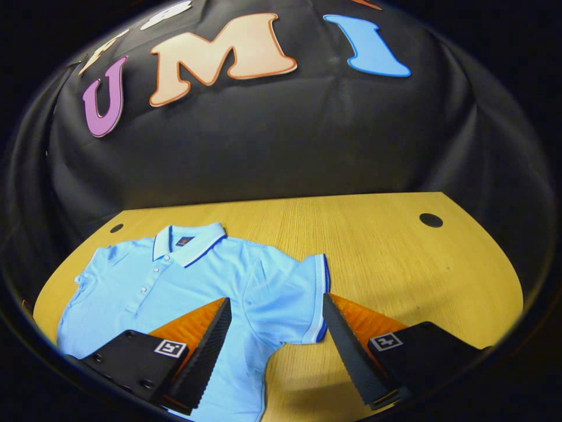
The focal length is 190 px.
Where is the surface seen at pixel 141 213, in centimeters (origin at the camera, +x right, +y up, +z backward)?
(-47.5, -0.4, -50.8)

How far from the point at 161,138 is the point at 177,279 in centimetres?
39.8

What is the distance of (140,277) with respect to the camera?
0.812 feet

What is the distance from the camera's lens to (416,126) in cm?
34.2

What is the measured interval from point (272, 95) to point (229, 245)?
1.211 feet

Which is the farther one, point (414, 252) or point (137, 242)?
point (137, 242)

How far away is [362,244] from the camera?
27.7 cm

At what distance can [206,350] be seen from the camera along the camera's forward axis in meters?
0.067

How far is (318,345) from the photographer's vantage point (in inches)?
5.46

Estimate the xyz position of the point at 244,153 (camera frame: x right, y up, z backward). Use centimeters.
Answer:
(-8.3, 15.4, -41.6)

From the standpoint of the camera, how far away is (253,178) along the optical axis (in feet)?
1.483

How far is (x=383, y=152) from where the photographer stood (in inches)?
15.46

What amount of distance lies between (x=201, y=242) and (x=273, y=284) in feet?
0.590

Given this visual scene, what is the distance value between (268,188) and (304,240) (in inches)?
8.27

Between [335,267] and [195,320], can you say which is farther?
[335,267]

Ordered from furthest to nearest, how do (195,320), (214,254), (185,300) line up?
1. (214,254)
2. (185,300)
3. (195,320)

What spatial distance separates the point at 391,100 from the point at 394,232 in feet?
1.163

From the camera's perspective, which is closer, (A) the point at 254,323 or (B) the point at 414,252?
(A) the point at 254,323

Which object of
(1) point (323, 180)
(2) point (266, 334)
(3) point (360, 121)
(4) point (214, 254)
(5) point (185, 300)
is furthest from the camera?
(1) point (323, 180)

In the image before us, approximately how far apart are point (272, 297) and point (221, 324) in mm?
116

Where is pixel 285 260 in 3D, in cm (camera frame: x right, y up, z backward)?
(0.7, -8.3, -26.8)

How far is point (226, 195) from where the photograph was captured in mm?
484

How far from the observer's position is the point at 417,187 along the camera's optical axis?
17.31 inches
